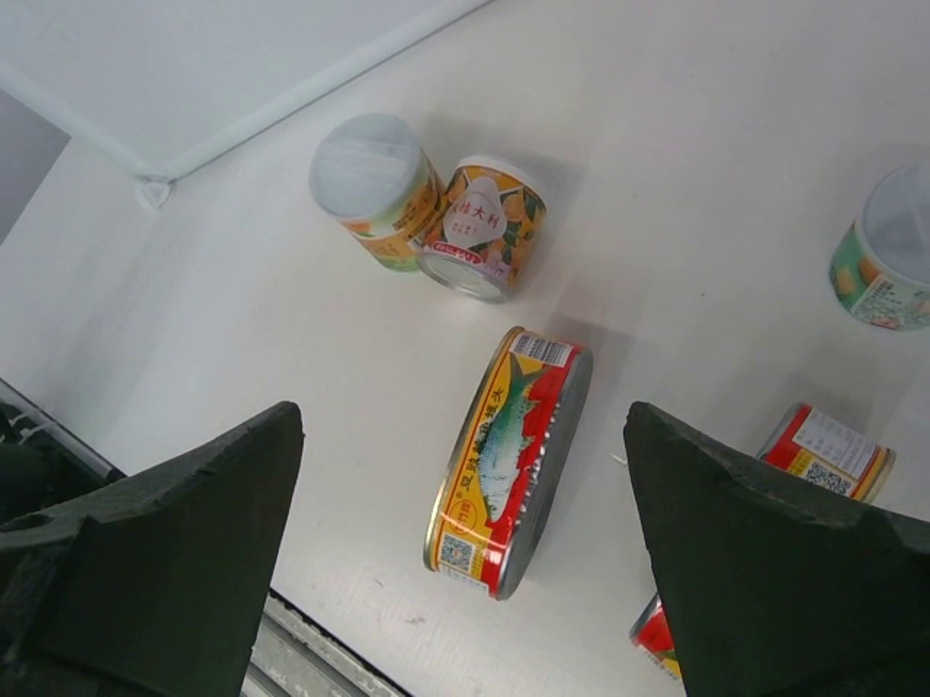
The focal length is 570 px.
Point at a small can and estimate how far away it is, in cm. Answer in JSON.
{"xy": [375, 182], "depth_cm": 34.4}
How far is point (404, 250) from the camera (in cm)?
38.7
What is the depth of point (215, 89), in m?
0.456
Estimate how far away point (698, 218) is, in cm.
36.3
